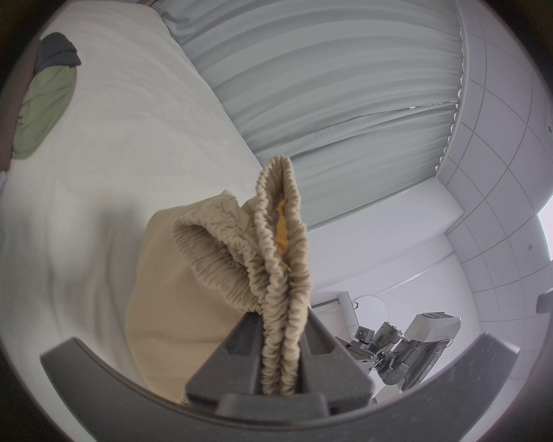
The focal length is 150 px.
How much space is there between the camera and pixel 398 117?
94.2 cm

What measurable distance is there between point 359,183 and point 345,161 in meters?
0.443

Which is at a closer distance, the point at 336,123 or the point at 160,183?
the point at 160,183

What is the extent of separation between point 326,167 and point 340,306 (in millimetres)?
1983

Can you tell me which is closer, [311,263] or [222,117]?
[222,117]

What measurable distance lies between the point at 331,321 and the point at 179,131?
2769 millimetres

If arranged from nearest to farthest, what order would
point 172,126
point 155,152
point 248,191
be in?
1. point 155,152
2. point 172,126
3. point 248,191

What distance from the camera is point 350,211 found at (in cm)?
201.9

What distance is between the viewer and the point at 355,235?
2025mm

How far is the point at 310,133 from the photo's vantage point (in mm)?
1106

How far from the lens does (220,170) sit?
19.29 inches

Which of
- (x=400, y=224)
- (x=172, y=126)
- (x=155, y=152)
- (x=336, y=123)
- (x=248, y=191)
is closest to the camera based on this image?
(x=155, y=152)

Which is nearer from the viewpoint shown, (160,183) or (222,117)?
(160,183)

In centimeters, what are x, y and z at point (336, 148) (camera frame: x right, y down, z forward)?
(54.3, -65.9, 121.3)

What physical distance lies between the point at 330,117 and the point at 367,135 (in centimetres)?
41.8

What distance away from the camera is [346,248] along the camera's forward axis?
2054 millimetres

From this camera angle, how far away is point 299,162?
4.260 feet

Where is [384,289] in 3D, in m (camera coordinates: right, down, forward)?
(1.736, 1.089, 1.949)

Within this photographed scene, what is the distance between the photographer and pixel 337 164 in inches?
53.22

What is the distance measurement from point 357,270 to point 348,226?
0.694m

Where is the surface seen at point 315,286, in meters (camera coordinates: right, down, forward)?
(0.610, 1.008, 2.163)

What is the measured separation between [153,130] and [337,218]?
2.200m

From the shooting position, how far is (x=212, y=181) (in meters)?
0.415
